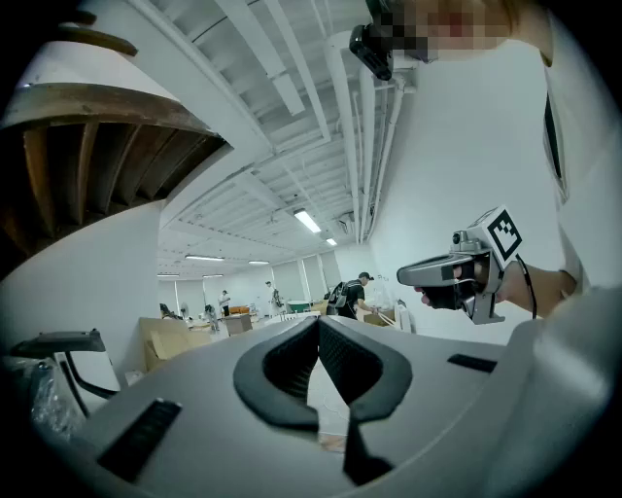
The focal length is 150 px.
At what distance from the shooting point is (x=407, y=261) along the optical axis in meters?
1.91

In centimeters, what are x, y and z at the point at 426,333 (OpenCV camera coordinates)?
(158.6, 120.8, 154.8)

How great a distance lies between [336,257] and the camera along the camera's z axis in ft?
17.23

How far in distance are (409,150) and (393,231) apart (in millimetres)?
1523

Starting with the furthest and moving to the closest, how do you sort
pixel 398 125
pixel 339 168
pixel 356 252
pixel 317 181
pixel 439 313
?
pixel 356 252, pixel 317 181, pixel 339 168, pixel 439 313, pixel 398 125

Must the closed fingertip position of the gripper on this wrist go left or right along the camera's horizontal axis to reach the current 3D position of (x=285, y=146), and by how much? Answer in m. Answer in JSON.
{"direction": "left", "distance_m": 0.273}

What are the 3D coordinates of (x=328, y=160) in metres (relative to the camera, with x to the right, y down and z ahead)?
(0.202, -1.059, 1.646)

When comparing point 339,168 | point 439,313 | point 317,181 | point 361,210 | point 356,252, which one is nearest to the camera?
point 439,313

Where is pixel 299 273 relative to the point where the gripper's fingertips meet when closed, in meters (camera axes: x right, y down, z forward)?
(-0.452, 0.994, 5.353)

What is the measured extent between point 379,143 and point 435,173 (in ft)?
2.23

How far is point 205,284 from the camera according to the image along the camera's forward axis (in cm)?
509.8

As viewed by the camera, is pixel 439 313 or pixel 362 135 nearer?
pixel 362 135

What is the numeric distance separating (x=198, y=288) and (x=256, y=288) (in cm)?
252.1

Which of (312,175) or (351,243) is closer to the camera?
(312,175)

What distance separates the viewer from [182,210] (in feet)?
4.90

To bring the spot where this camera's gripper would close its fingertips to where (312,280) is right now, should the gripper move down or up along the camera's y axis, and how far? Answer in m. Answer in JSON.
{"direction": "down", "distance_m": 1.235}

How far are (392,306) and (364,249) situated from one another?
270.6 cm

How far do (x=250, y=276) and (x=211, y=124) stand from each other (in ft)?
17.26

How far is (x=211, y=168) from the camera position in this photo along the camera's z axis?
1078 mm

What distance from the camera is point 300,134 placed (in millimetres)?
1200

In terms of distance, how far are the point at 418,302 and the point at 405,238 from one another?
97.1 cm

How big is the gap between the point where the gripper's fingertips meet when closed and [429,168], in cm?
134.7

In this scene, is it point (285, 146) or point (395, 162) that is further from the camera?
point (395, 162)

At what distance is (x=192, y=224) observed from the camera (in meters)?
2.29

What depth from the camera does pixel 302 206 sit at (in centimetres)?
256.7

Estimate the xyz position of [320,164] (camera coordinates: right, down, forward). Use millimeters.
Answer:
(109, -1029, 1714)

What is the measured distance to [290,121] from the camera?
0.92m
